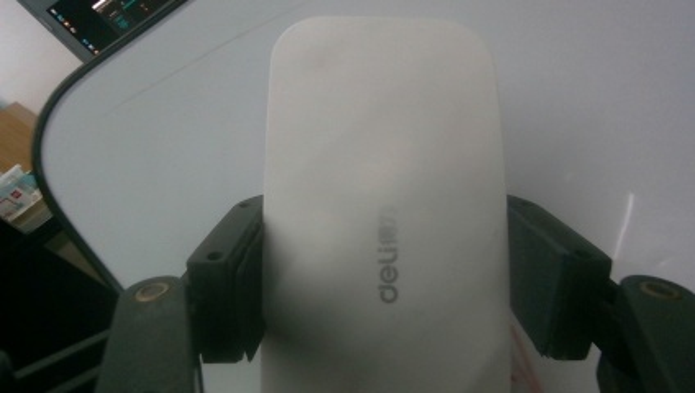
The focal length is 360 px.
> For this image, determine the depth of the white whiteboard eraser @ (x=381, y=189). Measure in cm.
8.9 cm
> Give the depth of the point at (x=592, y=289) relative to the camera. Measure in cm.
6.9 cm
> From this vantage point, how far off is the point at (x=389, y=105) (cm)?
9.2 cm
